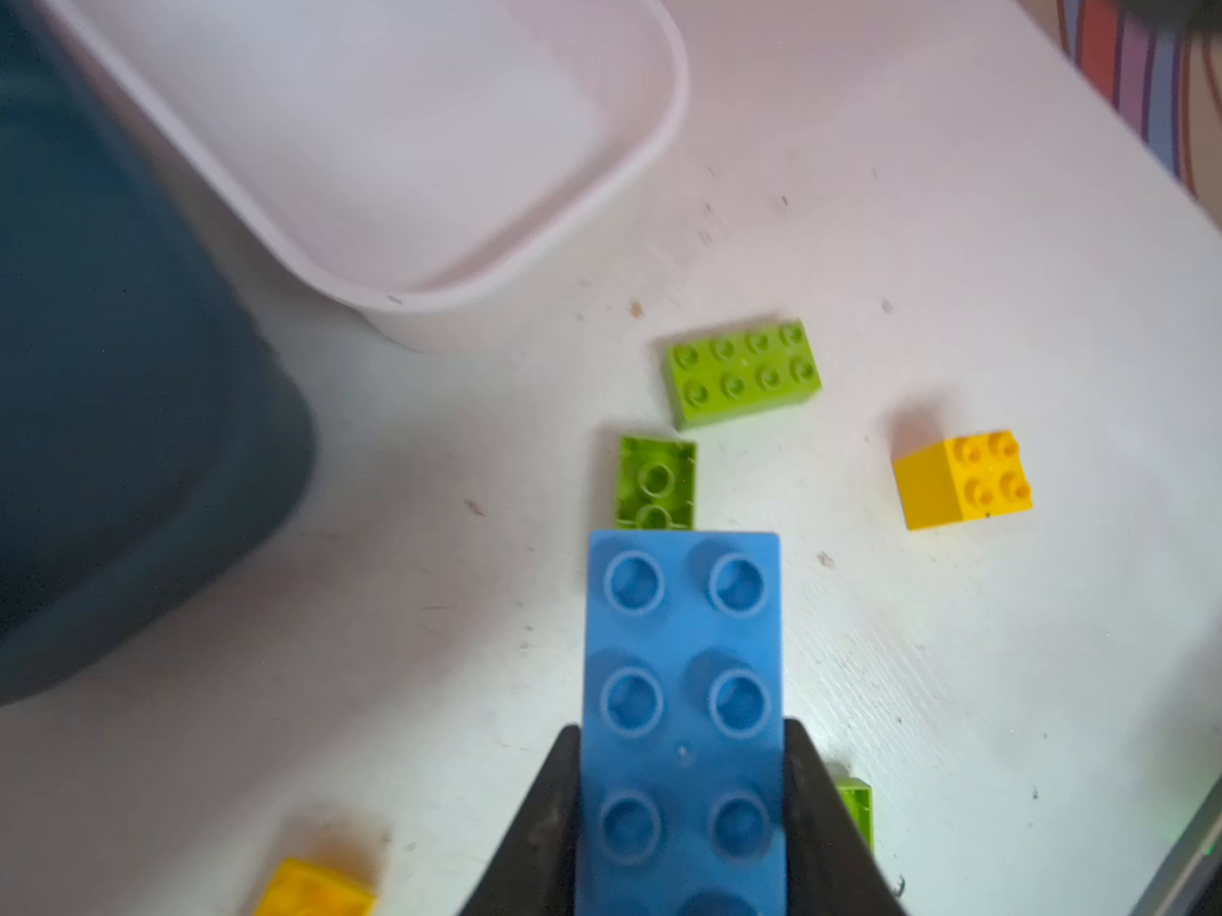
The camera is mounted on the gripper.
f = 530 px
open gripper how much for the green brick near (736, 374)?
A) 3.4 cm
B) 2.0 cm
A
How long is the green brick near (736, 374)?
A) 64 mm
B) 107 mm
A
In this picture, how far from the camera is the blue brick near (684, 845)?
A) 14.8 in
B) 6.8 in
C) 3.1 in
C
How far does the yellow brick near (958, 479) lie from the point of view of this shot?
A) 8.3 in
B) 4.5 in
A
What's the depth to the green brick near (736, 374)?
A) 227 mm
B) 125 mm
A
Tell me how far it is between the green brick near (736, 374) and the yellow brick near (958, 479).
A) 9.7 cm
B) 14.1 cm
A
